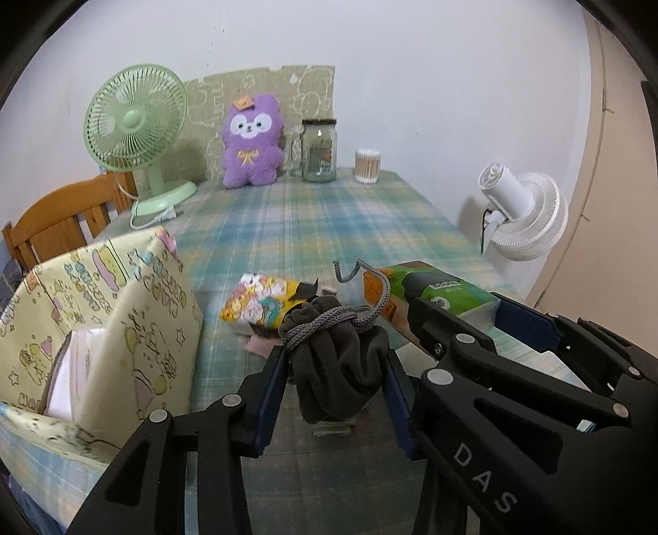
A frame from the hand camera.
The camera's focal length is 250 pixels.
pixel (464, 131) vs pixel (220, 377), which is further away pixel (464, 131)
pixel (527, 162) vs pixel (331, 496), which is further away pixel (527, 162)
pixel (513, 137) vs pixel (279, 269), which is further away pixel (513, 137)
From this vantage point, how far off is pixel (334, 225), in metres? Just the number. 0.356
